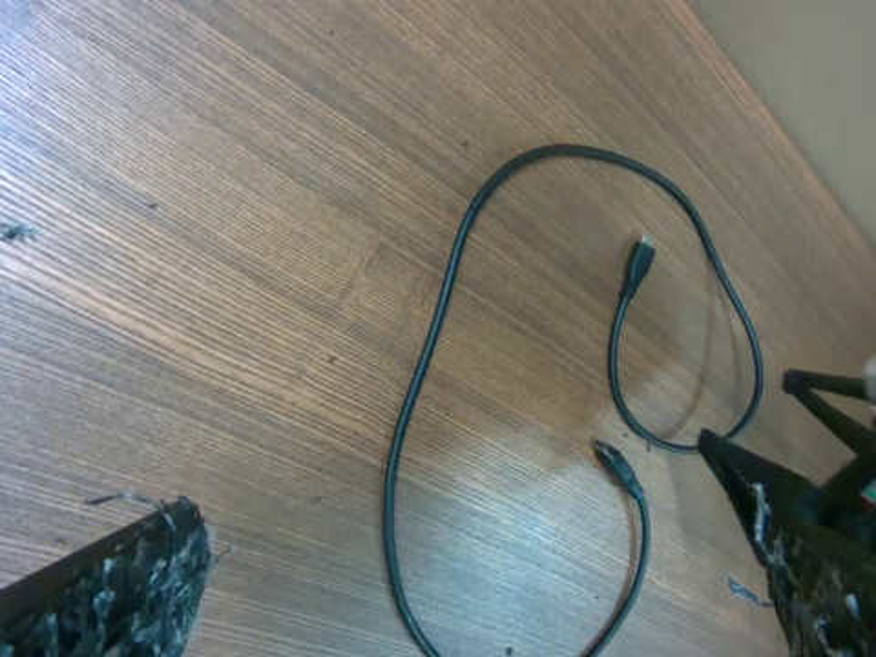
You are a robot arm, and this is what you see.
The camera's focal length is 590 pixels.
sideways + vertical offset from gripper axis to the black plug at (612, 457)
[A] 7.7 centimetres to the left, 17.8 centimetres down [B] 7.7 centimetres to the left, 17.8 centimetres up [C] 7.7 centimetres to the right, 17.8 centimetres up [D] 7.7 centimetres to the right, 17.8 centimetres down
D
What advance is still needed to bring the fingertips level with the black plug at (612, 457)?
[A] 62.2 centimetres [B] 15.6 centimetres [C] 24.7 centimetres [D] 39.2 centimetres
C
